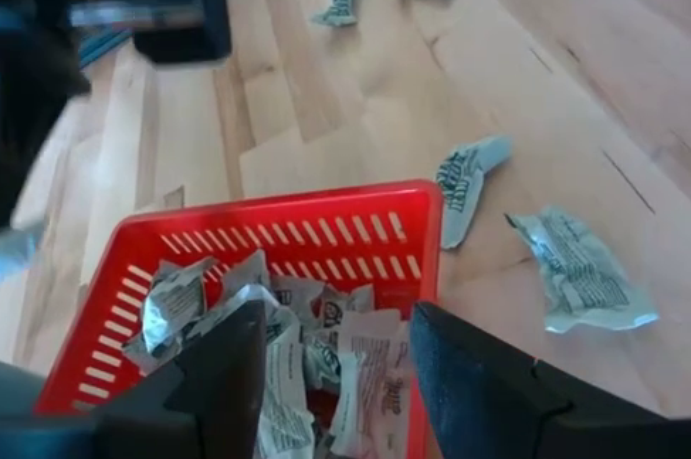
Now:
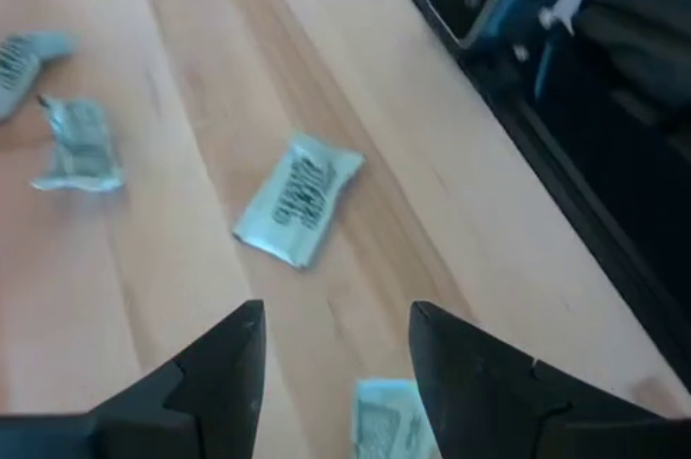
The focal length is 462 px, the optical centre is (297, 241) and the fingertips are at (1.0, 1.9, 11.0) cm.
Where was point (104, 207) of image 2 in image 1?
[620, 343]
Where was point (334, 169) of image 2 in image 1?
out of view
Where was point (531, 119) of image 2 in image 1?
out of view
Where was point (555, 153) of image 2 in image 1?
out of view
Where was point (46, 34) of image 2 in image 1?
[483, 145]
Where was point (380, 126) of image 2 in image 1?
out of view
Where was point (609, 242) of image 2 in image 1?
out of view
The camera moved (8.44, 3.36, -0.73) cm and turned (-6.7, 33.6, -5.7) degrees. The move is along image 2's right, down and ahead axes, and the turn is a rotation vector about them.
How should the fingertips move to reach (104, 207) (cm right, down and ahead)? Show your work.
Match in image 1: (620, 343)
Lens distortion: small
With the camera's turn undone = (620, 343) rotated by (6.7, -33.6, 5.7) degrees = (299, 287)
Shift in x = 299 - 104 = 195 px
Pixels from centre = 299 - 297 = 2 px
Depth = (focal length × move right - pixels from centre × move ahead) / shift = (462 × 8.44 - 2 × (-0.73)) / 195 = (3899.28 - (-1.46)) / 195 = 3900.74 / 195 = 20.0 cm
Right of the camera = (x - centre x) × depth / focal length = (104 - 297) × 20.0 / 462 = -8.4 cm
Down from the camera = (y - centre y) × depth / focal length = (207 - 241) × 20.0 / 462 = -1.5 cm
From the fingertips = (right, down, depth) - fingertips = (-8.4, -1.5, 20.0) - (1.0, 1.9, 11.0) = (-9.4, -3.4, 9.0) cm
Would the fingertips close on that exact spot? no
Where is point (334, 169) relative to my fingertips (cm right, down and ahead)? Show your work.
Match in image 1: out of view, so can't triangulate
Depth by eye ≈ 20.2 cm
Right of the camera = (x - centre x) × depth / focal length = (334 - 297) × 20.2 / 462 = 1.6 cm
Down from the camera = (y - centre y) × depth / focal length = (169 - 241) × 20.2 / 462 = -3.1 cm
From the fingertips = (right, down, depth) - fingertips = (1.6, -3.1, 20.2) - (1.0, 1.9, 11.0) = (0.6, -5.0, 9.2) cm
Would the fingertips close on that exact spot? no
